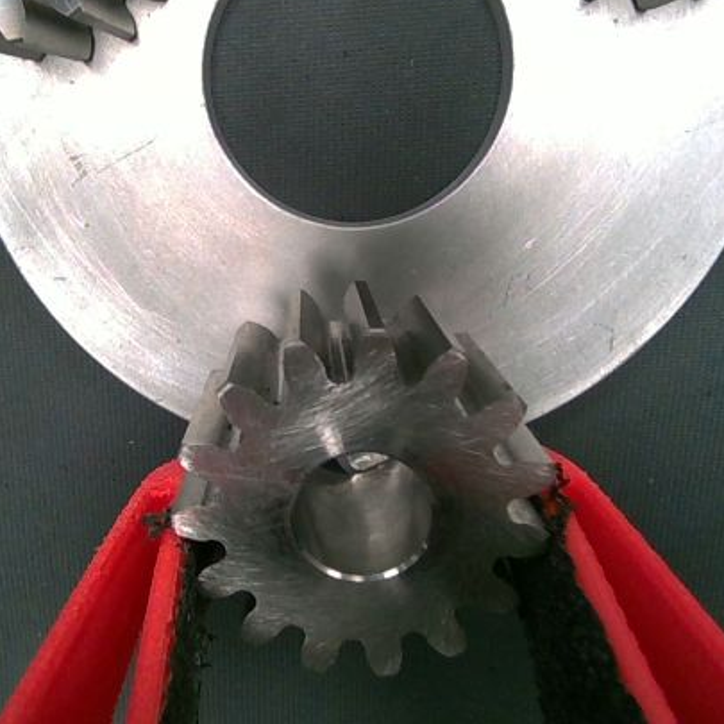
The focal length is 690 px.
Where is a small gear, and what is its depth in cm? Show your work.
Position in the image: (333, 540)
Endpoints: (234, 593), (491, 365)
Size in pixels = √((491 - 234)² + (593 - 365)²) = 344 px
True size ≈ 3.8 cm
Depth = focal length × true size / size in pixels = 690 × 3.8 / 344 = 7.6 cm
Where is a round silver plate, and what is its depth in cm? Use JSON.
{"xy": [603, 197], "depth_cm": 11.6}
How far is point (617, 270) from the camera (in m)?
0.119
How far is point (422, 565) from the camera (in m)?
0.075
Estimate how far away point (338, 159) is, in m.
0.124
